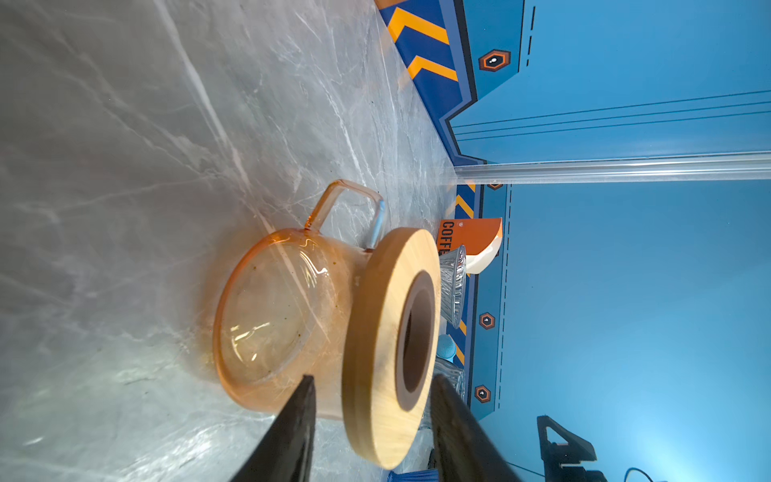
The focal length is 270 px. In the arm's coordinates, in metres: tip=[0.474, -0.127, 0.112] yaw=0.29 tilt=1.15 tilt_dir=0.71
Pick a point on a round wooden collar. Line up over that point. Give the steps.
Round wooden collar: at (389, 352)
Going straight down, the gripper lands at: (373, 391)
Gap right in the picture ~ 0.009 m
Gap up in the picture ~ 0.010 m
Picture right, in the arm's axes = (cos(yaw), sin(yaw)) = (cos(0.29), sin(0.29)) = (0.958, 0.286)
Picture up, in the arm's axes = (-sin(yaw), cos(yaw)) = (-0.286, 0.958)
Move = gap right * picture right + gap up * picture up = 0.009 * (0.958, 0.286) + 0.010 * (-0.286, 0.958) = (0.006, 0.012) m
Goal = tip + move = (0.474, -0.127) + (0.006, 0.012) = (0.480, -0.115) m
Distance to move = sqrt(0.006**2 + 0.012**2) = 0.013 m
Lined up to begin with (within 0.02 m)? 0.013 < 0.02, so yes
